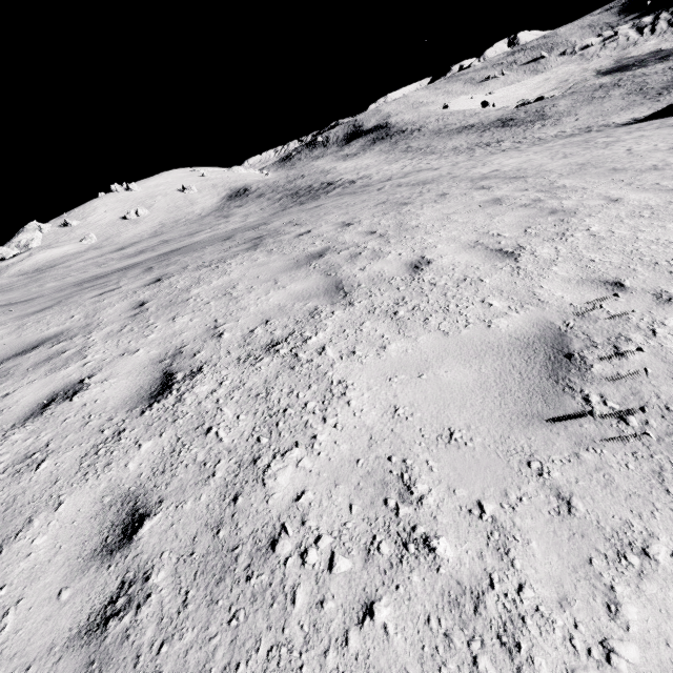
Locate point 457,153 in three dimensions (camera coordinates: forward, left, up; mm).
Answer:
(47656, -17201, 25988)

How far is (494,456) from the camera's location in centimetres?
175

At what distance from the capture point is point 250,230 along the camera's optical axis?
11.9 metres

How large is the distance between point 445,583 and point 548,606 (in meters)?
0.35

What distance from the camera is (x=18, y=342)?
4.68 meters

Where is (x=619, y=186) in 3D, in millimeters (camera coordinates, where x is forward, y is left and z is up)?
(6766, -5698, 3013)

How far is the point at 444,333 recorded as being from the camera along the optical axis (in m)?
2.87

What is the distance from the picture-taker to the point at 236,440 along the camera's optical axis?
219 cm

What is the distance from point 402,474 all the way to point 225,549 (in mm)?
922

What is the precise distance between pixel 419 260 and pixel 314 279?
57.2 inches

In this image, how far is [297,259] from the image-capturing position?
227 inches

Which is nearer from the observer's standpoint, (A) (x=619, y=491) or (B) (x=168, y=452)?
(A) (x=619, y=491)

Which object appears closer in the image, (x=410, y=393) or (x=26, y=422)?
(x=410, y=393)

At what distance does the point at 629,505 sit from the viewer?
1438 millimetres

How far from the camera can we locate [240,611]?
1342 millimetres

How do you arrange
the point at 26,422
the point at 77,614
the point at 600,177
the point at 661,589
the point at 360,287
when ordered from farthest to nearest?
the point at 600,177 > the point at 360,287 > the point at 26,422 > the point at 77,614 > the point at 661,589

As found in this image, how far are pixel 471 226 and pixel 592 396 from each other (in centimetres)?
431

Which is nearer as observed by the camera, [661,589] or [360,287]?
[661,589]

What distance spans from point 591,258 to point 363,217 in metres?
5.42

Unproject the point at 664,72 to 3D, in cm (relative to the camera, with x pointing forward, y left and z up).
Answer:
(5109, -4974, 4016)

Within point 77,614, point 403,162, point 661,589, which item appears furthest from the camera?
point 403,162

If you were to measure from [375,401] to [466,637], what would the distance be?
1284mm

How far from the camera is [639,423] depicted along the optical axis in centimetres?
179
